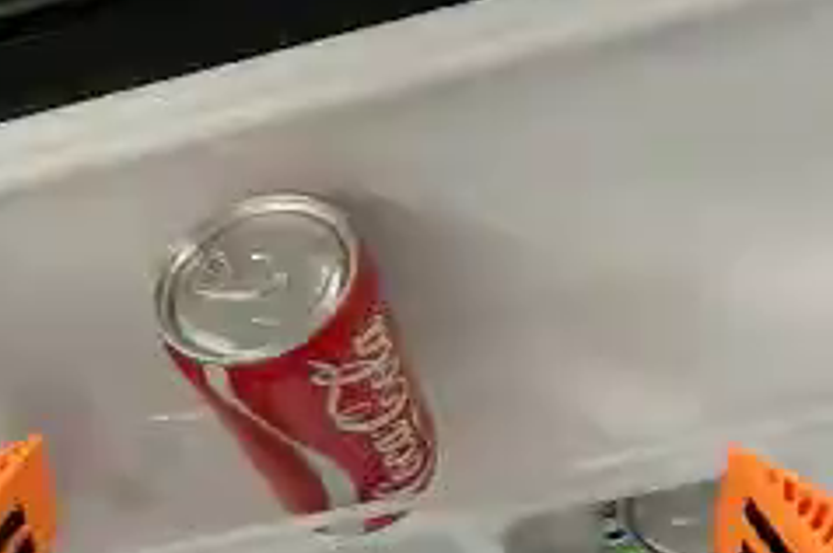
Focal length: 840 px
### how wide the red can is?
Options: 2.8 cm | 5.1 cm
5.1 cm

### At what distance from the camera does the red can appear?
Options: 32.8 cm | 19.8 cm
19.8 cm

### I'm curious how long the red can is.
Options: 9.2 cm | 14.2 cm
9.2 cm

